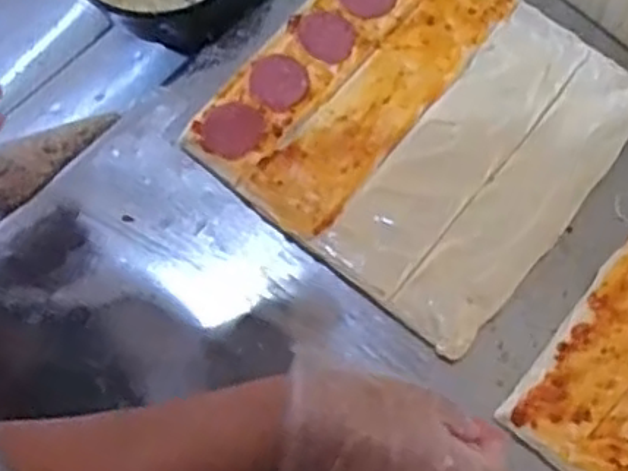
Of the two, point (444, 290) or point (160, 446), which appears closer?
point (160, 446)

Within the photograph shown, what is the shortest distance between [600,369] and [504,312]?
0.076 m

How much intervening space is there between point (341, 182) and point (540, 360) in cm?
18.4

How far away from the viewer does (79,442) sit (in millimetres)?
367

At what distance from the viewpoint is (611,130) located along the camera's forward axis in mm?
584

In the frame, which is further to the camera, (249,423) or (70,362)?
(70,362)

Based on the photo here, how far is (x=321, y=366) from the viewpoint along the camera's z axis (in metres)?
0.432

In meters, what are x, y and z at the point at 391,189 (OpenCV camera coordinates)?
(0.055, -0.032, 0.580)

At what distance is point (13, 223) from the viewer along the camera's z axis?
600mm

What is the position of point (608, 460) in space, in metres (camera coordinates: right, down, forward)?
(0.189, 0.145, 0.511)

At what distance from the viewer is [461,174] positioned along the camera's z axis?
1.900 ft

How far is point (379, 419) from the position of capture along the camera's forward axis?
0.414 metres

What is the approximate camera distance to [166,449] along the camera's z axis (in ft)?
1.253

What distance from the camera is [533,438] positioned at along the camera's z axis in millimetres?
518

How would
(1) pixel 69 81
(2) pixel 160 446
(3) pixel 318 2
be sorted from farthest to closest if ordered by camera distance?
(1) pixel 69 81
(3) pixel 318 2
(2) pixel 160 446

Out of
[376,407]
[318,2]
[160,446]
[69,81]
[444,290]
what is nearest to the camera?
[160,446]

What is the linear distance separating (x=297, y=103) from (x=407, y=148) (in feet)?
0.281

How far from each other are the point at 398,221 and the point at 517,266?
88 mm

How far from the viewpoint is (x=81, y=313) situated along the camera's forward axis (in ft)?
1.924

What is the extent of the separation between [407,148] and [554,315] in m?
0.156

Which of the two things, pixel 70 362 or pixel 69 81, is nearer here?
pixel 70 362

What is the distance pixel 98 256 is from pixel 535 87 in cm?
33.1

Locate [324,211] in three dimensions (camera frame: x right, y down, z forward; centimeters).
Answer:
(0.8, -1.6, 57.8)
